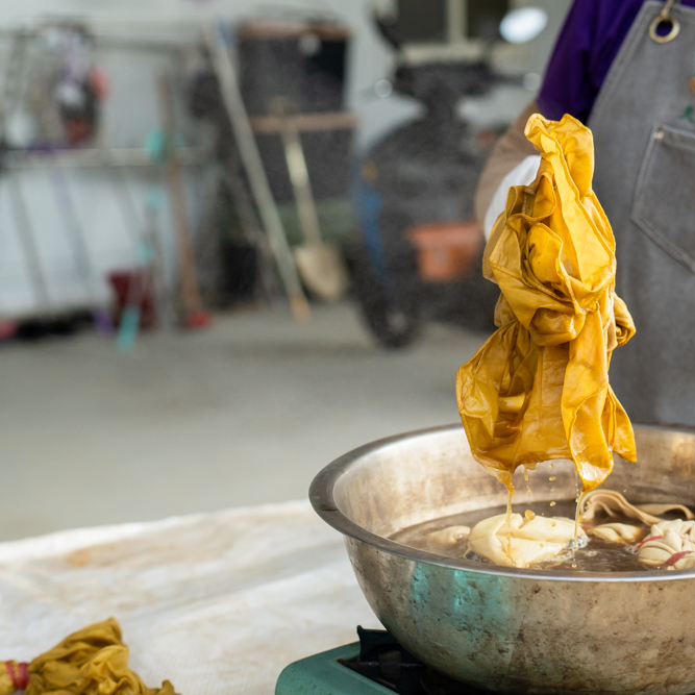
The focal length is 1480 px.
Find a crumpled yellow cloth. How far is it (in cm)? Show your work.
Pixel: (550, 323)
Opposite edges: (541, 461), (566, 117)
Size in pixels = √((566 - 541)² + (461 - 117)²) = 345 px
Real size ≈ 24.8 cm
Distance = focal length × real size / size in pixels = 1480 × 24.8 / 345 = 106.4 cm
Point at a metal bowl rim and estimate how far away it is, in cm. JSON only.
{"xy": [410, 552], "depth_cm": 97.4}
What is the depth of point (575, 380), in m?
1.057
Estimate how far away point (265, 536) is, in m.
1.487
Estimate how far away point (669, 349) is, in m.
1.450
